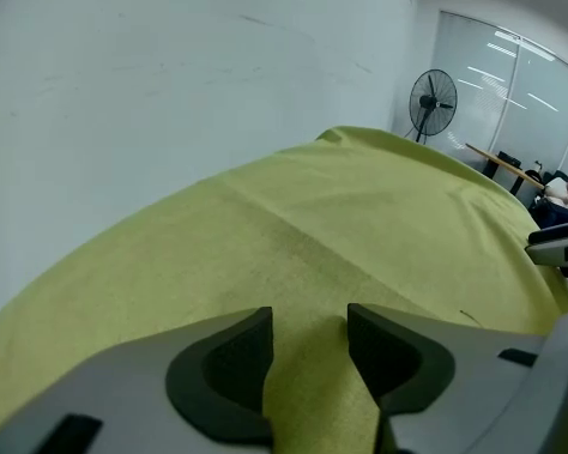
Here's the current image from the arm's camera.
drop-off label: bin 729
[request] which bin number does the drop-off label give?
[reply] bin 729
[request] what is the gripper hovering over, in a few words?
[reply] a yellow-green cloth
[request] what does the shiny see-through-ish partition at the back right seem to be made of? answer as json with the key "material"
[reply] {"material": "glass"}
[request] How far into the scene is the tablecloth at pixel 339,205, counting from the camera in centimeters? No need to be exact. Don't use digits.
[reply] Twenty-one centimetres.
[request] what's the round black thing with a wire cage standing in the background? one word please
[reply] fan
